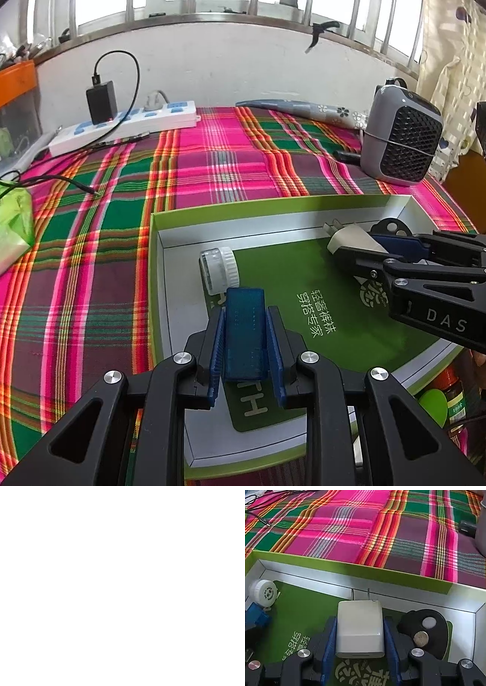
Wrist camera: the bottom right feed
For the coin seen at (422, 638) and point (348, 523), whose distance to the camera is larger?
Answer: Point (348, 523).
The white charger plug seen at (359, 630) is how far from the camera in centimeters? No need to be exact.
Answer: Approximately 11 centimeters.
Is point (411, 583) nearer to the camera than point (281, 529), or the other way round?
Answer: Point (411, 583).
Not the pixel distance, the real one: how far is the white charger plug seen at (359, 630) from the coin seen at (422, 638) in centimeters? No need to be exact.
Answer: Approximately 4 centimeters.
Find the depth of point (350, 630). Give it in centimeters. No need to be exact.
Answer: Approximately 11 centimeters.
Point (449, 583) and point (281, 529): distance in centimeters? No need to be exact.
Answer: Approximately 24 centimeters.
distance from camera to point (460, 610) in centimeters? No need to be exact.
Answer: Approximately 13 centimeters.
